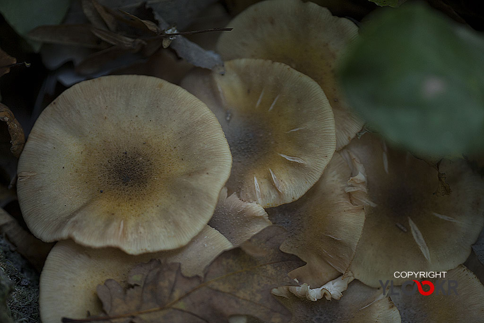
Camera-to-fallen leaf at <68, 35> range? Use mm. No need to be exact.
235
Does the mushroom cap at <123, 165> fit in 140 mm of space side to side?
yes
